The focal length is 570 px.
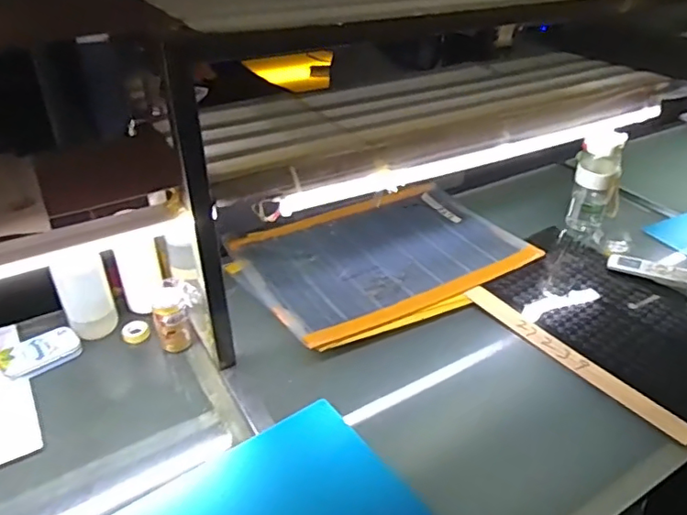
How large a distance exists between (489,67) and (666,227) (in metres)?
0.60

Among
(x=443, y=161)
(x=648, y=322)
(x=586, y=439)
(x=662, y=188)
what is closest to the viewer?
(x=586, y=439)

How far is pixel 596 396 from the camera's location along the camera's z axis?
901mm

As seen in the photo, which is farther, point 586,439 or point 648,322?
point 648,322

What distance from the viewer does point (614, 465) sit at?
790 millimetres

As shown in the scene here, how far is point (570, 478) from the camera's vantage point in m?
0.80

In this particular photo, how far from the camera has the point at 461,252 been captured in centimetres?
122.1

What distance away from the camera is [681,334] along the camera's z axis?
40.31 inches

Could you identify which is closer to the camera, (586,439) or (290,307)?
(586,439)

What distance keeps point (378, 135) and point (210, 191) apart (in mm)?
303

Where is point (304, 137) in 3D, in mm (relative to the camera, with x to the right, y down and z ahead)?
(-64, -198, 952)

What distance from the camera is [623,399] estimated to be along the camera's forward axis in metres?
0.88

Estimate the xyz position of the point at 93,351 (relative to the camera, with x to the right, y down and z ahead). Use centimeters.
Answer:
(-43.9, 16.6, 103.3)

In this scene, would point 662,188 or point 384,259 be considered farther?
point 662,188

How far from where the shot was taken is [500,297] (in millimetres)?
1114

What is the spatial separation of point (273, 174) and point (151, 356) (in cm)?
45.9

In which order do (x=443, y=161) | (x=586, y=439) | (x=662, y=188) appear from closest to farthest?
(x=586, y=439)
(x=443, y=161)
(x=662, y=188)

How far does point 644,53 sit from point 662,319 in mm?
948

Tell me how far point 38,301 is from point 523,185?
1.13m

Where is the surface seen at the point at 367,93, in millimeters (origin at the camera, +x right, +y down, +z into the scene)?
(50, -332, 1163)

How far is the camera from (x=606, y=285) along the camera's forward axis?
1.15 m

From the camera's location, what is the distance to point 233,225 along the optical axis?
128.5cm

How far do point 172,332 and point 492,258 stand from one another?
657 millimetres
